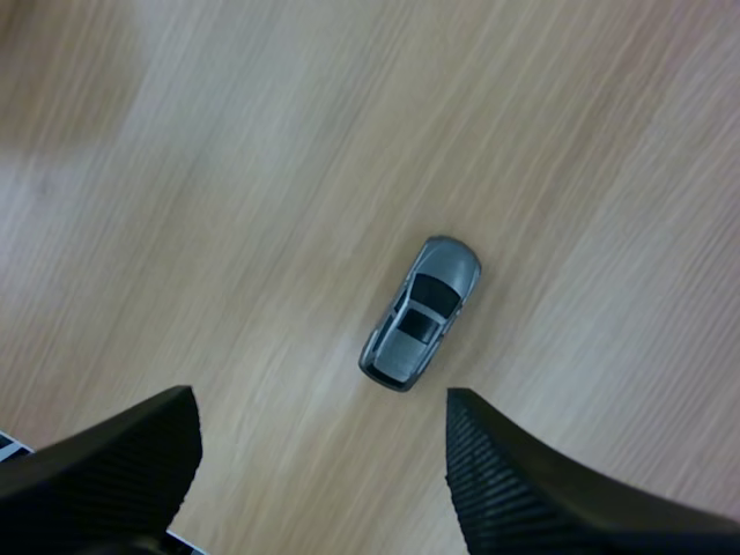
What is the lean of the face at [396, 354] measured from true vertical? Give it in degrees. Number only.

84

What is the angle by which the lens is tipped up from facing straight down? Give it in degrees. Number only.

8

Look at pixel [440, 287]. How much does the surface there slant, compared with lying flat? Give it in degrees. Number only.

21

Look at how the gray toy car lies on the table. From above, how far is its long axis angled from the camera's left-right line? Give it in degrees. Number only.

60

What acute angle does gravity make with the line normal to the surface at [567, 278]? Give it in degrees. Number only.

0

